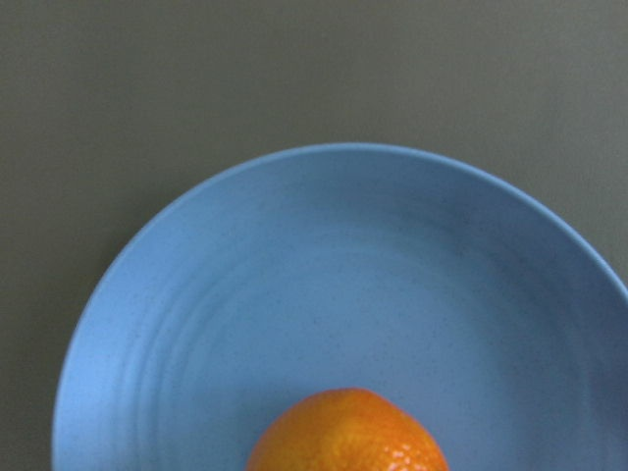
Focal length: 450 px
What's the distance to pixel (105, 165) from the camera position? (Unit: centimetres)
approx. 22.0 centimetres
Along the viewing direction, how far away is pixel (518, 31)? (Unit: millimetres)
approx. 194 millimetres
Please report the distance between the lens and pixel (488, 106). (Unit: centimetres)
approx. 19.4 centimetres
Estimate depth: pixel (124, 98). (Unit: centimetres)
approx. 22.0 centimetres
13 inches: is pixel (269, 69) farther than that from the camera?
no
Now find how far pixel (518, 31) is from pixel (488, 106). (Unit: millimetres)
approx. 35 millimetres
